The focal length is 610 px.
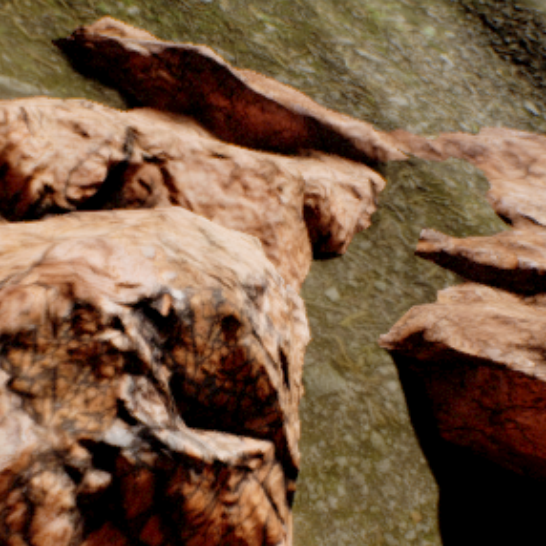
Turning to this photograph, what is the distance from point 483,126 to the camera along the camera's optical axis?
149 feet

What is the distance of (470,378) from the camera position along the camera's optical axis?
80.2ft

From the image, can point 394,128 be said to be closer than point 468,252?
No

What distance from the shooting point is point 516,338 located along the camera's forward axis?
24.3 meters

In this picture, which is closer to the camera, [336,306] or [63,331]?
[63,331]

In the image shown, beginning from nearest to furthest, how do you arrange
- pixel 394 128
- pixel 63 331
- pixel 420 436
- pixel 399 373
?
1. pixel 63 331
2. pixel 420 436
3. pixel 399 373
4. pixel 394 128

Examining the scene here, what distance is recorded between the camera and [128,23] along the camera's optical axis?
114ft

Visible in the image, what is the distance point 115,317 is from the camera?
48.3ft

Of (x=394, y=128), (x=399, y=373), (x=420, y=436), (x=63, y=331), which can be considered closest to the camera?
(x=63, y=331)

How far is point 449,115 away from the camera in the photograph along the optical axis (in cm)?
4348

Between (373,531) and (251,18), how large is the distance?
107 feet

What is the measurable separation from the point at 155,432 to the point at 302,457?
8.34 meters

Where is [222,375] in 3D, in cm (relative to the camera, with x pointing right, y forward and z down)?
(-145, 1667, 286)

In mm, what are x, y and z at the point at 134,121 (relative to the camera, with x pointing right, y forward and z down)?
(-5957, 26002, -6351)

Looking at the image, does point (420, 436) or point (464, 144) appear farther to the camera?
point (464, 144)

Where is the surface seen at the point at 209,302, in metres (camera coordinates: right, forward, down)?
(-1.79, 16.50, 0.85)

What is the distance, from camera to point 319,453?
2140 cm

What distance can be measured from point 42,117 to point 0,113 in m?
1.75

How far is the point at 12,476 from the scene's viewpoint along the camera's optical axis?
12.2 metres

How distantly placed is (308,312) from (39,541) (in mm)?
15649

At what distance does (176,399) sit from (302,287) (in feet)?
39.0

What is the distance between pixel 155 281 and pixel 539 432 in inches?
572

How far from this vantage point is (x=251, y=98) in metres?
31.1
